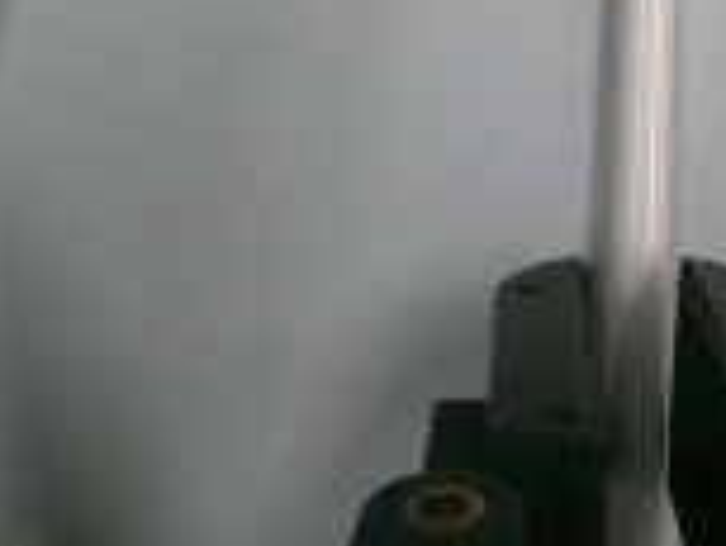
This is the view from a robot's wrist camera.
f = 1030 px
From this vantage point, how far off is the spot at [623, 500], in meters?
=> 0.094 meters
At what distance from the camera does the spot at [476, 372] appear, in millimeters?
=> 113 millimeters
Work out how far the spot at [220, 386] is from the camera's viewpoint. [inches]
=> 4.6 inches
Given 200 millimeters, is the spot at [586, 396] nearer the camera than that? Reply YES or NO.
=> YES
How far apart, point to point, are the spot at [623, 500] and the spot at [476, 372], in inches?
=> 1.0 inches
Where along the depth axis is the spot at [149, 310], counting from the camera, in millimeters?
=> 118 millimeters
